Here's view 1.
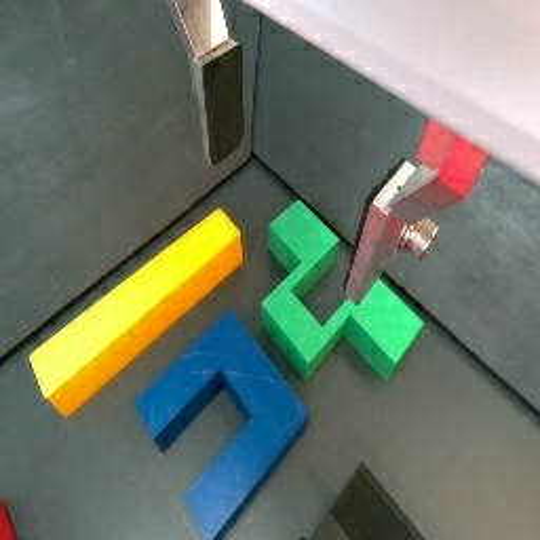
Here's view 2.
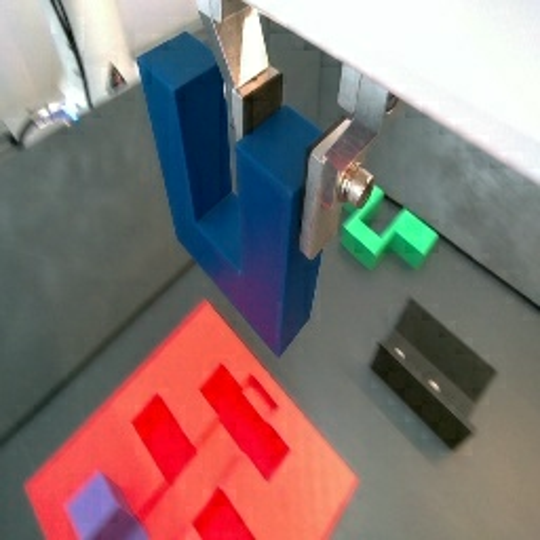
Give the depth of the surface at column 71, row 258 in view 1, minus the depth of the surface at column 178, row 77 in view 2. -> 17.3 centimeters
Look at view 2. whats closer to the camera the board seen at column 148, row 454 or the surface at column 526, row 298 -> the board seen at column 148, row 454
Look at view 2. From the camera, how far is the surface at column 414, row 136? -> 56.7 centimeters
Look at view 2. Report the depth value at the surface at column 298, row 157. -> 13.2 centimeters
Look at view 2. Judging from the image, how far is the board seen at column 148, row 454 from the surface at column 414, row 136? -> 54.4 centimeters
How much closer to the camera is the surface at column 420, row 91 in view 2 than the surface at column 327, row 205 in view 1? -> 31.7 centimeters
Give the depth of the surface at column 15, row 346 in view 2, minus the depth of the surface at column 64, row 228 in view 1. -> 6.6 centimeters
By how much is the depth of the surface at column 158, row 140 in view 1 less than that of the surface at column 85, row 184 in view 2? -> 5.9 centimeters
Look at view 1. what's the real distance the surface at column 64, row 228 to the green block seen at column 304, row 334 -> 24.7 centimeters
